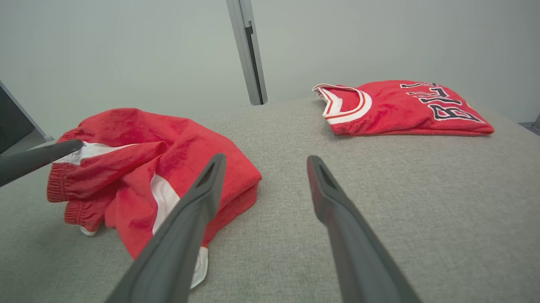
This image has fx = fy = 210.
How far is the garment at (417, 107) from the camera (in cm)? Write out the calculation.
Real size ≈ 21.2 cm
Edge pixels: (325, 107), (471, 107)
Apparent size = 471 − 325 = 146 px
Depth = focal length × real size / apparent size = 210 × 21.2 / 146 = 30.5 cm
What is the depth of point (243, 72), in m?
0.70
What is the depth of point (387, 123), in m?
0.29
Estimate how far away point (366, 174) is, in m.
0.24
